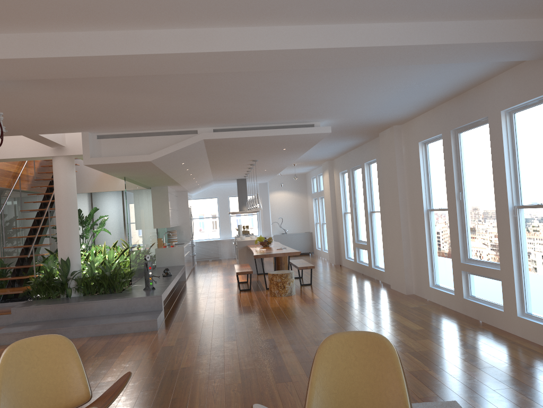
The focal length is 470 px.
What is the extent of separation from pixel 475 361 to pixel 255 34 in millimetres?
3352

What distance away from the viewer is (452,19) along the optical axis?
140 inches

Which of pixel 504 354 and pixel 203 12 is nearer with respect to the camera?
pixel 203 12

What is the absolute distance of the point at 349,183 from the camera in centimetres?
1082

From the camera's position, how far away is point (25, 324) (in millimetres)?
6492

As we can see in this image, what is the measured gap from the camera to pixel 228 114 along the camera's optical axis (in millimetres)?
5848

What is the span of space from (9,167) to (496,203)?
27.6ft

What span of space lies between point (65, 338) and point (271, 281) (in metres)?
5.22

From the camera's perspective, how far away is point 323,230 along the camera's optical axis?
14.2m

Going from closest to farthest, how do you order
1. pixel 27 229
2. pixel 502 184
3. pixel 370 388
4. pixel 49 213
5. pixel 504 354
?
1. pixel 370 388
2. pixel 504 354
3. pixel 502 184
4. pixel 49 213
5. pixel 27 229

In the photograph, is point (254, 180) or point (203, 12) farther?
point (254, 180)

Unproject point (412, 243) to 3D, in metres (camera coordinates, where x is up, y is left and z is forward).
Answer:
(-0.62, -2.22, 7.43)

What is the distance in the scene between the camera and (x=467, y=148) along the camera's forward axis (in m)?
5.74

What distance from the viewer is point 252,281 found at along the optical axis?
1028 centimetres

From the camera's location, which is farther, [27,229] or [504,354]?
[27,229]

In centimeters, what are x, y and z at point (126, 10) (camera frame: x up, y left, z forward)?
(124, 93, 301)

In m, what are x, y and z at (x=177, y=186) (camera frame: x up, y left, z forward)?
(0.42, 2.31, 11.59)

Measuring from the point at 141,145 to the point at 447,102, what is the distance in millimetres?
4102

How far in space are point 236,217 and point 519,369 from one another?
13034mm

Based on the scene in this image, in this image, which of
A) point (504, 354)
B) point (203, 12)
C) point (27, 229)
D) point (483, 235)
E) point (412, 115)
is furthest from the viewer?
point (27, 229)

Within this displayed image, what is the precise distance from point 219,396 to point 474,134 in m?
4.09

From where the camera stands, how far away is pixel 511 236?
486 centimetres

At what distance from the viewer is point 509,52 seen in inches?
153
